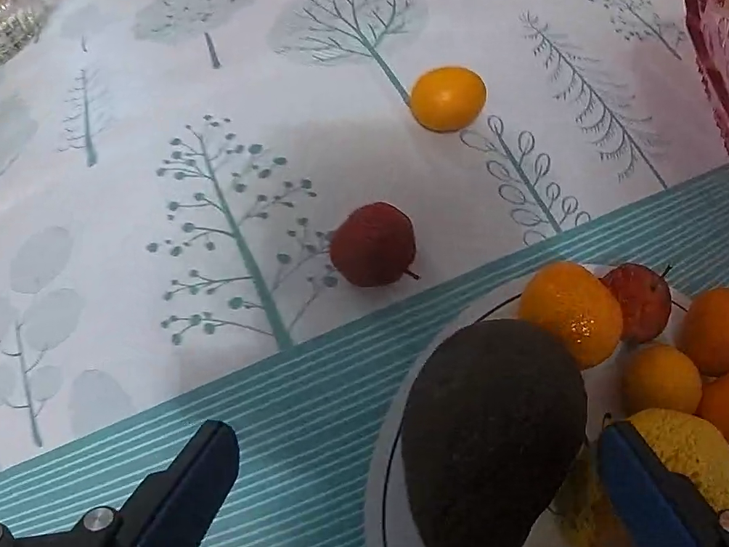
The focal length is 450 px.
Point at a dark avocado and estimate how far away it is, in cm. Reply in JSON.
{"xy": [494, 413], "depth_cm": 11.6}
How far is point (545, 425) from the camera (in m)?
0.117
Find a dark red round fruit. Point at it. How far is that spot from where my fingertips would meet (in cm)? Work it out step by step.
Where the fingertips would meet: pixel (412, 418), depth ≈ 13.1 cm
Dark red round fruit: pixel (373, 246), depth ≈ 15.3 cm
Ahead = object depth − fingertip depth = 15.3 − 13.1 = 2.2 cm
Right of the fingertips ≈ -1.3 cm
Down from the fingertips ≈ -5.4 cm
Distance = √(ahead² + right² + down²) = √(2.2² + (-1.3)² + (-5.4)²) = 6.0 cm
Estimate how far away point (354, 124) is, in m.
0.199
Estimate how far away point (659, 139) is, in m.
0.222
